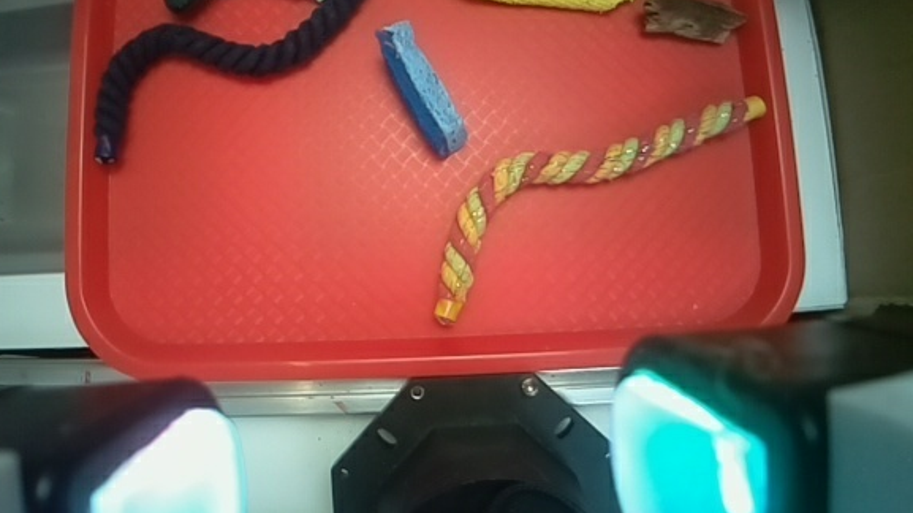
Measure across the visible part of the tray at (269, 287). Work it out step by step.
Physical size ≈ 41.3 cm
Opposite edges: (69, 134), (785, 98)
Apparent size = sqrt((785 - 69)^2 + (134 - 98)^2) = 717 px
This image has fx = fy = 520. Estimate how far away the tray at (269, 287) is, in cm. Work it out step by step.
Depth = focal length * physical size / apparent size = 520 * 41.3 / 717 = 30.0 cm
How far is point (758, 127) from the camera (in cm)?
30.0
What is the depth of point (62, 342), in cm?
29.1
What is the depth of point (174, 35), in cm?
29.2
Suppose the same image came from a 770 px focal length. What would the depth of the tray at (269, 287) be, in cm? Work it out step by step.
Depth = focal length * physical size / apparent size = 770 * 41.3 / 717 = 44.4 cm
